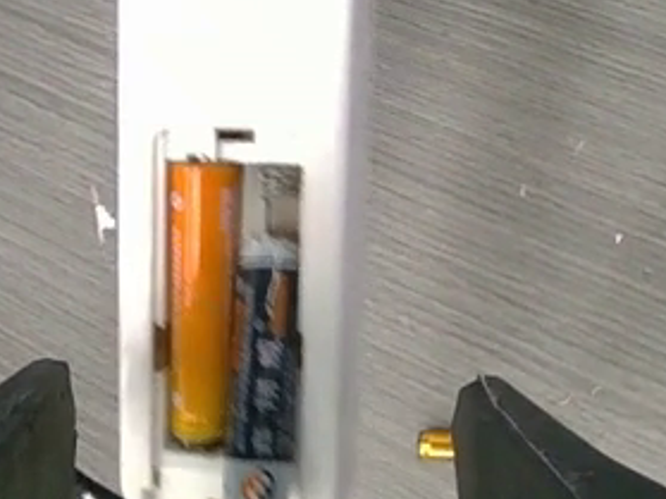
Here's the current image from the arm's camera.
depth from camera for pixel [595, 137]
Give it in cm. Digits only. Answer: 34.1
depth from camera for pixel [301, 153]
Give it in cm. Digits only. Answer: 14.9
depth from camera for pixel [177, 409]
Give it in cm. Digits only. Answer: 15.8
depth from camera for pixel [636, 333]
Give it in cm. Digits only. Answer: 33.7
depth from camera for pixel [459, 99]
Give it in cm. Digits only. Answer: 35.8
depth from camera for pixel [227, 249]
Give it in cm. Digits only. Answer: 15.4
